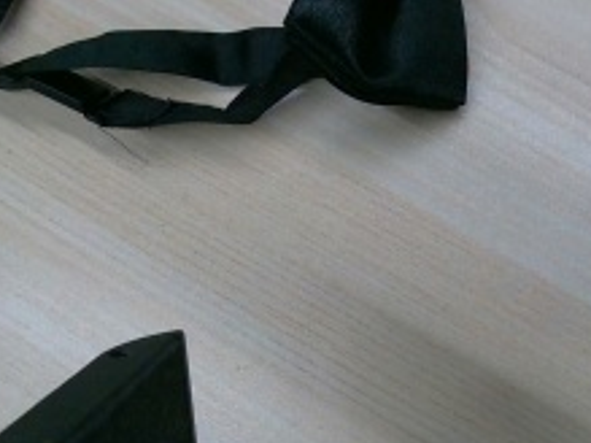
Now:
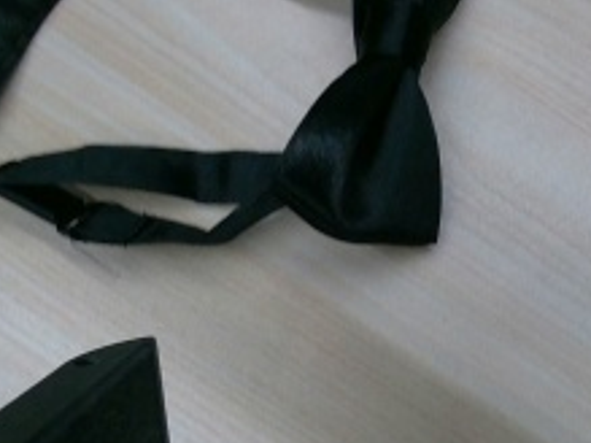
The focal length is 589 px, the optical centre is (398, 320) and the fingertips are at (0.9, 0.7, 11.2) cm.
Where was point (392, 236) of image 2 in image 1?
[418, 99]
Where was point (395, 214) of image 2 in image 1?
[419, 71]
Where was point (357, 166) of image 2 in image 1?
[375, 14]
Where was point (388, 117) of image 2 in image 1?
out of view
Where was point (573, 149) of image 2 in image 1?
out of view
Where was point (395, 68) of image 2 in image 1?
out of view
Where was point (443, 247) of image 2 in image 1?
[473, 109]
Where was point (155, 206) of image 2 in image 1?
[178, 93]
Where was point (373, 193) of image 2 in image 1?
[394, 43]
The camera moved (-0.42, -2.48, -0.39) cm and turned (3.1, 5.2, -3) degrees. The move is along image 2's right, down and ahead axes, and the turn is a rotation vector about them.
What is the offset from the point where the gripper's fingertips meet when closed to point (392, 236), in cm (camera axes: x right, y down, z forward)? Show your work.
Match in image 1: (418, 99)
Lens distortion: small
Corrected for the turn = (418, 99) rotated by (-3.1, -5.2, 3) degrees = (375, 135)
Shift in y = 135 − 236 = -101 px
Pixels from centre = 135 − 320 = -185 px
Depth = (focal length × move down − pixels from centre × move ahead) / shift = (589 × (-2.48) − (-185) × (-0.39)) / (-101) = (-1460.72 − 72.15) / (-101) = -1532.87 / (-101) = 15.2 cm
Right of the camera = (x − centre x) × depth / focal length = (392 − 398) × 15.2 / 589 = -0.2 cm
Down from the camera = (y − centre y) × depth / focal length = (236 − 320) × 15.2 / 589 = -2.2 cm
From the fingertips = (right, down, depth) − fingertips = (-0.2, -2.2, 15.2) − (0.9, 0.7, 11.2) = (-1.1, -2.9, 4.0) cm
Between the fingers? no
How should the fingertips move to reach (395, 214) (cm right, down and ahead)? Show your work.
Match in image 1: (419, 71)
Lens distortion: small
Corrected for the turn = (419, 71) rotated by (-3.1, -5.2, 3) degrees = (378, 108)
Shift in y = 108 − 214 = -106 px
Pixels from centre = 108 − 320 = -212 px
Depth = (focal length × move down − pixels from centre × move ahead) / shift = (589 × (-2.48) − (-212) × (-0.39)) / (-106) = (-1460.72 − 82.68) / (-106) = -1543.4 / (-106) = 14.6 cm
Right of the camera = (x − centre x) × depth / focal length = (395 − 398) × 14.6 / 589 = -0.1 cm
Down from the camera = (y − centre y) × depth / focal length = (214 − 320) × 14.6 / 589 = -2.6 cm
From the fingertips = (right, down, depth) − fingertips = (-0.1, -2.6, 14.6) − (0.9, 0.7, 11.2) = (-1.0, -3.3, 3.4) cm
Between the fingers? no
